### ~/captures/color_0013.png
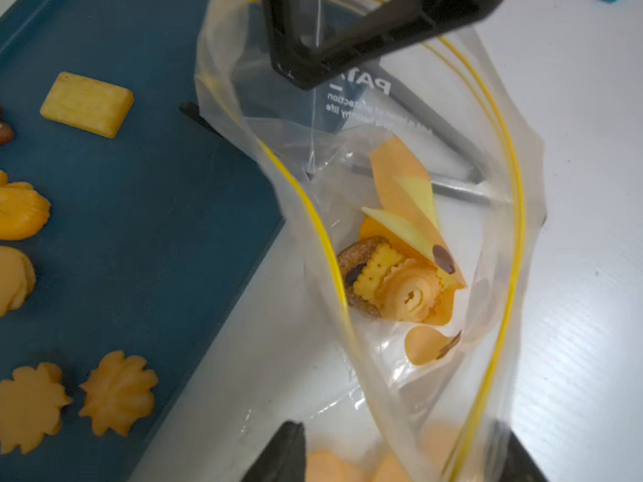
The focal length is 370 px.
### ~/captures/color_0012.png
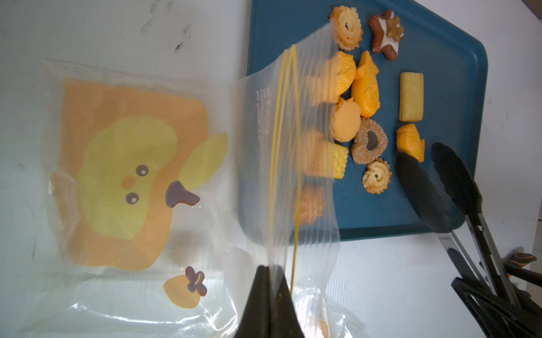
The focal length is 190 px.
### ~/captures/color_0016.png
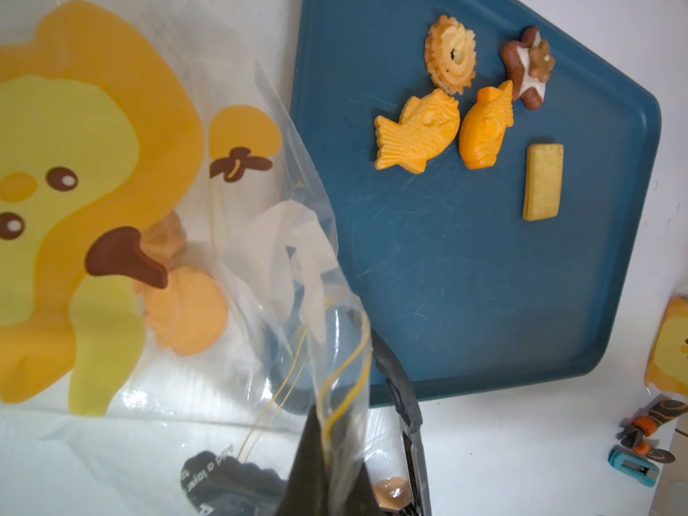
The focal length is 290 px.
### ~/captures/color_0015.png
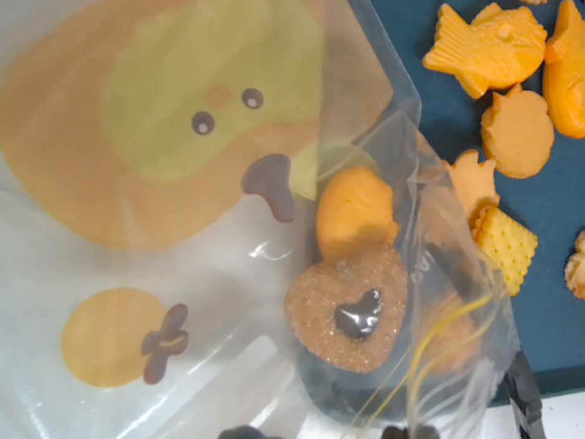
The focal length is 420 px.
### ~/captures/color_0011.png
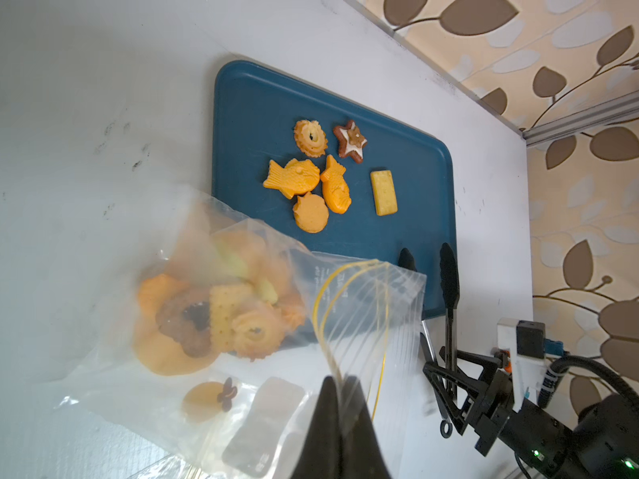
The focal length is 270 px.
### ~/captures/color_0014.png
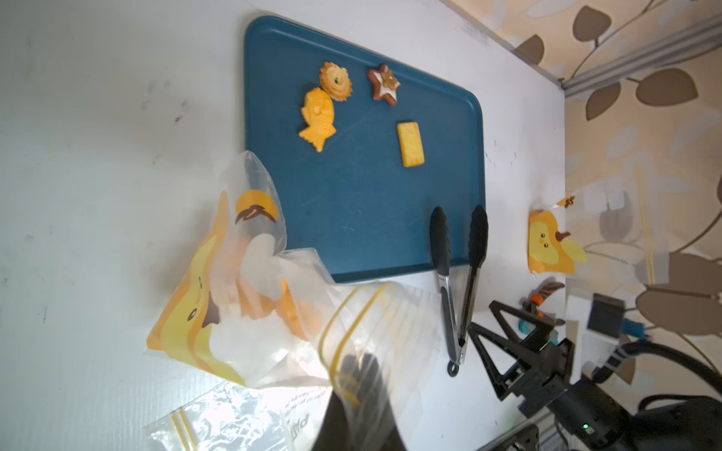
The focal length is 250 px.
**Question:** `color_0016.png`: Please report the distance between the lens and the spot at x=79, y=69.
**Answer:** 0.104 m

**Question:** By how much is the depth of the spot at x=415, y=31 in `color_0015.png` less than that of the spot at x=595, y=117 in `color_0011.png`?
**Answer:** 0.380 m

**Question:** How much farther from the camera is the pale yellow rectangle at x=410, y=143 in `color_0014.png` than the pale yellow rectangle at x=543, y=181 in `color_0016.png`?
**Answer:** 0.110 m

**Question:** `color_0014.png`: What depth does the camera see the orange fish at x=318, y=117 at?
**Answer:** 0.272 m

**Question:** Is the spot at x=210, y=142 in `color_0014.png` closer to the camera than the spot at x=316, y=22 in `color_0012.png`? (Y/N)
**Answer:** N

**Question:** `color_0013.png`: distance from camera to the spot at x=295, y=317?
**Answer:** 0.247 m

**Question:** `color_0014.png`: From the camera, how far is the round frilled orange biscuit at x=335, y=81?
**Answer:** 0.297 m

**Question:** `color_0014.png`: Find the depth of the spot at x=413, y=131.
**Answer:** 0.349 m

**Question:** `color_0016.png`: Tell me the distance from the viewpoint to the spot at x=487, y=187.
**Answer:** 0.222 m

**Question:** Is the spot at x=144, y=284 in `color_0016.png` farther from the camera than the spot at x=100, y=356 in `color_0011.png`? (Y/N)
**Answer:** N

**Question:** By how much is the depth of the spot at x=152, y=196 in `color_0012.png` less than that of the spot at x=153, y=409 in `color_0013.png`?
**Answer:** 0.104 m

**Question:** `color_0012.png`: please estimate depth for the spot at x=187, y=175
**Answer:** 0.152 m

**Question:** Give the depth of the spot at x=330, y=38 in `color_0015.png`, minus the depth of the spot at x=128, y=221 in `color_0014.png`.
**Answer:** -0.038 m

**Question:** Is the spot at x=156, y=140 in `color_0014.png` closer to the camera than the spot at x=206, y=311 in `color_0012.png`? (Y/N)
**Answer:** N

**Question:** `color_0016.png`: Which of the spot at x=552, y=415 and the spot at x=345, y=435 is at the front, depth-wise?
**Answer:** the spot at x=345, y=435

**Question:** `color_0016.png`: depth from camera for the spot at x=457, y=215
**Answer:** 0.214 m

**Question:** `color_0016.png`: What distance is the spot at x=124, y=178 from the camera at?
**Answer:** 0.114 m

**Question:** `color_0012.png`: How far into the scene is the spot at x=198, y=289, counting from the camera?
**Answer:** 0.163 m

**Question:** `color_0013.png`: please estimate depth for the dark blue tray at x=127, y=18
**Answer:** 0.319 m

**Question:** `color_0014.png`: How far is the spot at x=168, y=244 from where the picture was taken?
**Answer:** 0.222 m

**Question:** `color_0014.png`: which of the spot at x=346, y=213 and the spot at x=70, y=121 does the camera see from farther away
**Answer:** the spot at x=346, y=213

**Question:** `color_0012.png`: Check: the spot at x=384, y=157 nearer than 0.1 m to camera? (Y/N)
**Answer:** N

